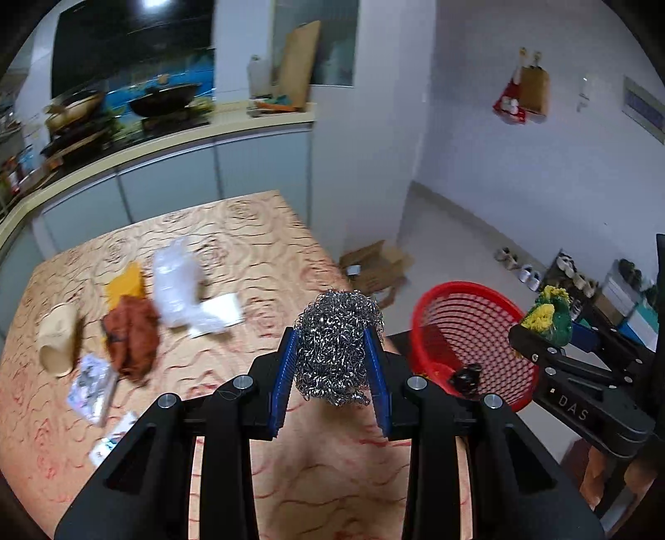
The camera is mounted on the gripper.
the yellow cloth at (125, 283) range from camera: 0.255 m
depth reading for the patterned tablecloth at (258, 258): 0.347 m
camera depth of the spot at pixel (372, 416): 0.199 m
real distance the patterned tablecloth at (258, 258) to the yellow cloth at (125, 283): 0.194 m
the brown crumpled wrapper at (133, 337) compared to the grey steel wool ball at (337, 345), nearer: The grey steel wool ball
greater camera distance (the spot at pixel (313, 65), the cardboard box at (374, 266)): The cardboard box at (374, 266)
